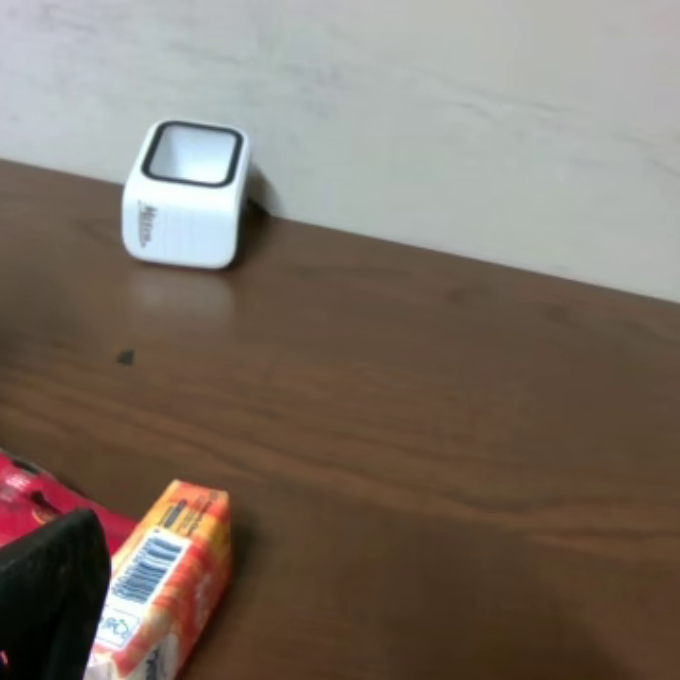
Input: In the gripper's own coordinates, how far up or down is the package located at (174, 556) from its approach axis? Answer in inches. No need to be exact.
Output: 3in down
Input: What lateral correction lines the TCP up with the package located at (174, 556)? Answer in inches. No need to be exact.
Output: 3in left
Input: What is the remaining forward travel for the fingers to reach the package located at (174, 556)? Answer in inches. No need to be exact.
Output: about 4in
